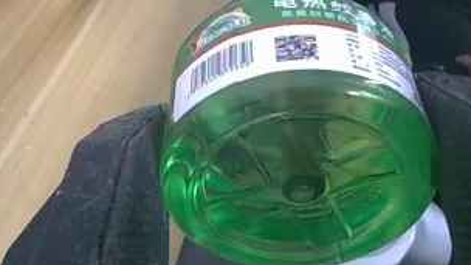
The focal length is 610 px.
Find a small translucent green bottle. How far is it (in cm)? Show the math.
Position in the image: (298, 151)
Opposite edges: (170, 109), (432, 138)
Apparent size = sqrt((432 - 170)^2 + (138 - 109)^2) = 264 px
Physical size ≈ 3.9 cm
Distance from the camera = focal length * physical size / apparent size = 610 * 3.9 / 264 = 9.0 cm
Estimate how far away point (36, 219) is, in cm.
6.9
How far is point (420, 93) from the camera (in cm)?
9.4
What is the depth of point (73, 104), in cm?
30.6
